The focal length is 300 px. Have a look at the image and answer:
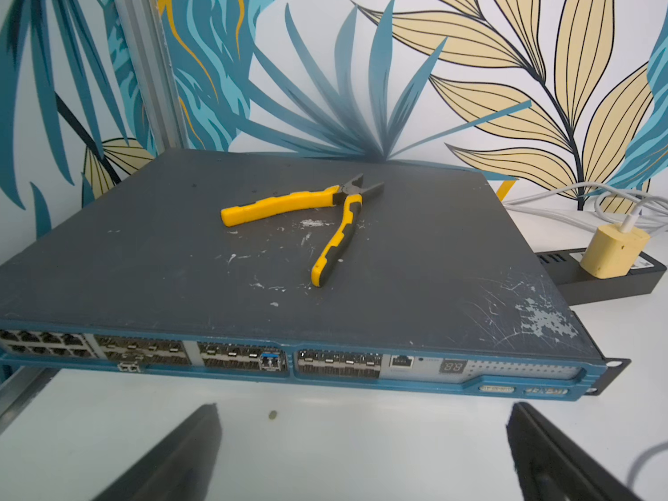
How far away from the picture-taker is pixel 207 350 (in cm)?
21.6

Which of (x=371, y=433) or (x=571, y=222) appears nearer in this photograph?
(x=371, y=433)

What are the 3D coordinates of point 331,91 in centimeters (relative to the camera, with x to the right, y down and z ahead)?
(-0.1, -21.4, 42.7)

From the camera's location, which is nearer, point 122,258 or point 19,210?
point 122,258

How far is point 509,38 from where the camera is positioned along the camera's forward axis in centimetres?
37.3

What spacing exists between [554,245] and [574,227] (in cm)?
7.7

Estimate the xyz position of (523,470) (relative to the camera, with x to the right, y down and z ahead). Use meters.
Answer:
(0.054, 0.059, 0.081)

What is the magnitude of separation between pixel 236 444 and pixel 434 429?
0.416 ft

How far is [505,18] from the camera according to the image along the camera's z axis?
36.3cm

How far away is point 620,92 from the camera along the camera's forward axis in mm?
391

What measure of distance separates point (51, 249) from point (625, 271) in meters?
0.523

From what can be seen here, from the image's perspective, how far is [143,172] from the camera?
1.261ft

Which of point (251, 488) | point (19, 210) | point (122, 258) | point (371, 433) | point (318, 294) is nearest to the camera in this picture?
point (251, 488)

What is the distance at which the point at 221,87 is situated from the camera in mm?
439

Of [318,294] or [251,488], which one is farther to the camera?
[318,294]

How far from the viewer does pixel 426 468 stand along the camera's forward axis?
0.583 feet

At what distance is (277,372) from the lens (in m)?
0.220

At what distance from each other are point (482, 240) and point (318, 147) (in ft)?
0.949

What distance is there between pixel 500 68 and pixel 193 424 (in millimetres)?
496

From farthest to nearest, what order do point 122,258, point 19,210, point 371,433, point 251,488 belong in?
1. point 19,210
2. point 122,258
3. point 371,433
4. point 251,488

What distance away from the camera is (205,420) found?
92mm

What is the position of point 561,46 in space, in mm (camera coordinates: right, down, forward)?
(309, -260, 371)

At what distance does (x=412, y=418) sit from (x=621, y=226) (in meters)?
0.262
